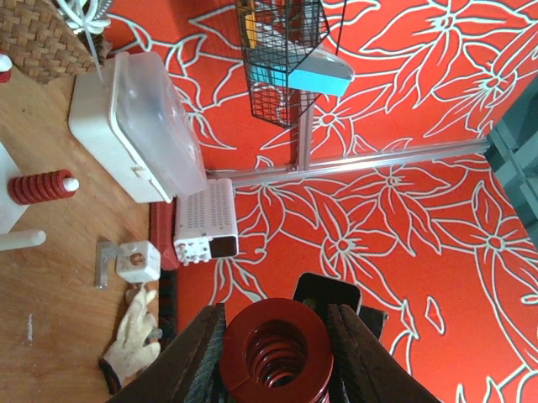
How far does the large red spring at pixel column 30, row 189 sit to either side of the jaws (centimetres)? Close to 24.5 cm to the left.
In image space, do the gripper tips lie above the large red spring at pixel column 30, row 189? No.
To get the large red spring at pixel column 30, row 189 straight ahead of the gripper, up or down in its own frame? Go down.
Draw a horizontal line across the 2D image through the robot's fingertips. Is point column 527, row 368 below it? Yes.
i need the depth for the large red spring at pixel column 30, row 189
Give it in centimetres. Looks like 32.1 cm.
